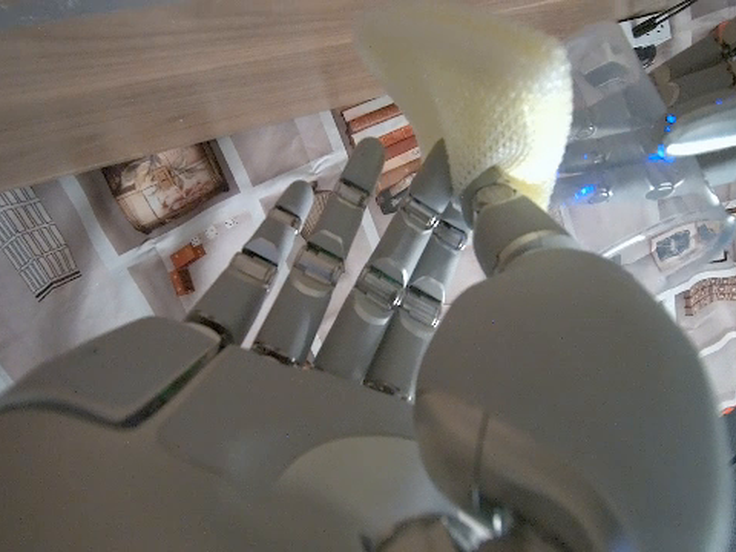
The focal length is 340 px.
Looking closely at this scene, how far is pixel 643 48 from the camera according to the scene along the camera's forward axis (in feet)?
2.107

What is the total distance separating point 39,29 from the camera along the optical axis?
21.0 centimetres

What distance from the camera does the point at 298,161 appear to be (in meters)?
0.504

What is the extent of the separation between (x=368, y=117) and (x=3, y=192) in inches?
18.58

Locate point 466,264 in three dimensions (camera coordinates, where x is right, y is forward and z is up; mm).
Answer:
(174, 597, 18)

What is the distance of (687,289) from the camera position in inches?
28.11

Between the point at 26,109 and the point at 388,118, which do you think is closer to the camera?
the point at 26,109

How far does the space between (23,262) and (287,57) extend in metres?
0.400

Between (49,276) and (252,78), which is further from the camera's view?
(49,276)

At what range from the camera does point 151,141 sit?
0.404 meters

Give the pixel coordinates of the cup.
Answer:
(640, 177)

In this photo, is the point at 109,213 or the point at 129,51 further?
the point at 109,213

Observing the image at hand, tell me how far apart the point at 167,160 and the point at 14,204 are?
0.179m

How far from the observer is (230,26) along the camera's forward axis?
10.55 inches

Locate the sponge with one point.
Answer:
(479,92)

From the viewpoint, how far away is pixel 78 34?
0.224m

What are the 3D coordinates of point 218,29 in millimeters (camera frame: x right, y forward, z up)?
(-114, 266, 173)

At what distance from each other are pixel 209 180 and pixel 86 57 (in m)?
0.228

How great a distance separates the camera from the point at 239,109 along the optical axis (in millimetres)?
408
